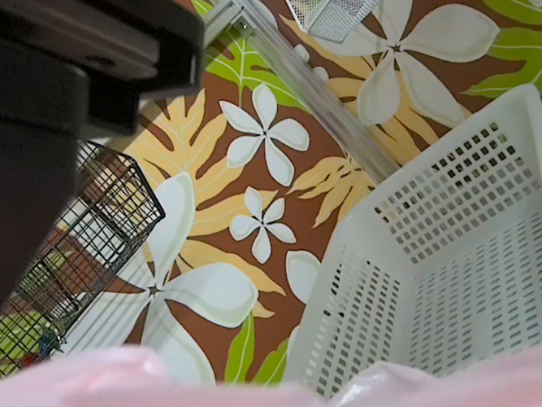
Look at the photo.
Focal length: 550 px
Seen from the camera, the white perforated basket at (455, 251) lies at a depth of 606 mm.
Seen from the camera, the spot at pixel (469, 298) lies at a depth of 533 mm.
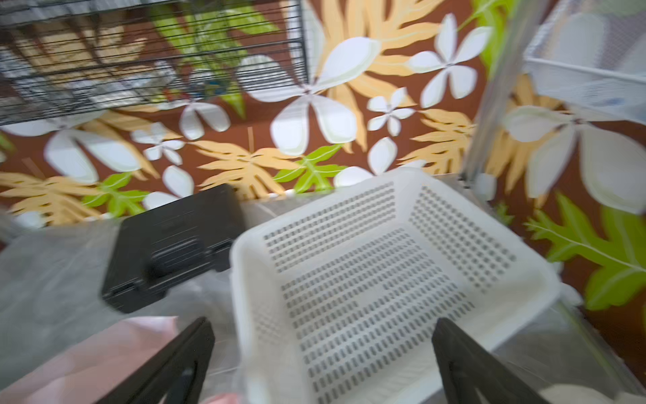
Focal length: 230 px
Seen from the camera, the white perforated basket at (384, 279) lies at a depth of 379 mm.
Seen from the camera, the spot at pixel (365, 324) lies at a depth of 333 mm.
